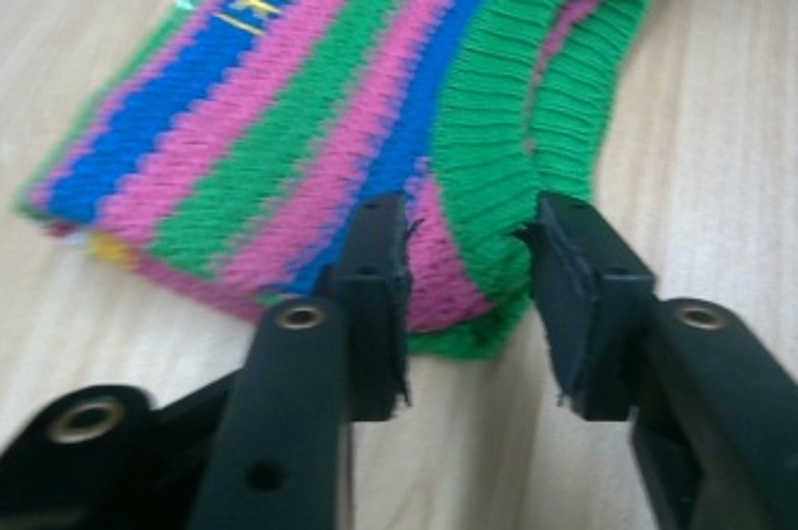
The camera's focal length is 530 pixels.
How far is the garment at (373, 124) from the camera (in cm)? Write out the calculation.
Real size ≈ 12.4 cm
Endpoints: (120, 75), (591, 166)
Size in the image = √((591 − 120)² + (166 − 75)²) = 480 px
Depth = focal length × real size ÷ size in the image = 530 × 12.4 ÷ 480 = 13.7 cm
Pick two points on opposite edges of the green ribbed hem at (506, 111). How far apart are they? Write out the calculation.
Real size ≈ 4.4 cm
Endpoints: (445, 92), (599, 140)
Size in the image = √((599 − 445)² + (140 − 92)²) = 161 px
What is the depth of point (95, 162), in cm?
12.0
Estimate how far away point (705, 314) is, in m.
0.072
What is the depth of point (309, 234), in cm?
11.7
